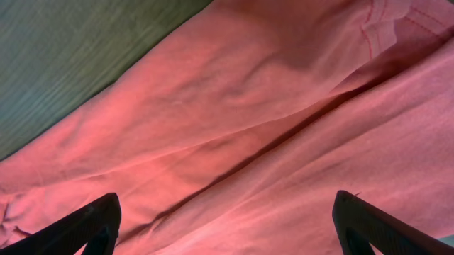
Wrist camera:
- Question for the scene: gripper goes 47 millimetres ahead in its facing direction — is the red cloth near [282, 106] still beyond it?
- Yes.
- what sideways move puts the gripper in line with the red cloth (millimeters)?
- Right: 43 millimetres.
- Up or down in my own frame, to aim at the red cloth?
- Up.
